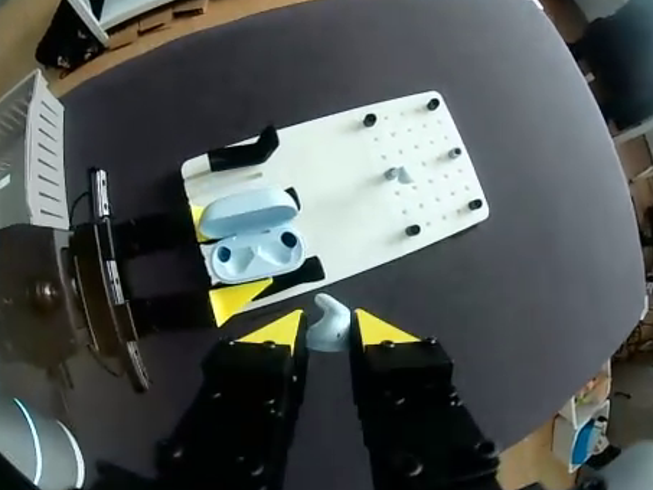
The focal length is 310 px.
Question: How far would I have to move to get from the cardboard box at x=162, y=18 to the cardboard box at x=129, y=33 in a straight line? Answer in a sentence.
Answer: The cardboard box at x=129, y=33 lies at a distance from the cardboard box at x=162, y=18 of about 0.186 m.

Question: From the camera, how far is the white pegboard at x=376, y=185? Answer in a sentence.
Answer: The white pegboard at x=376, y=185 has a depth from the camera of 0.301 m.

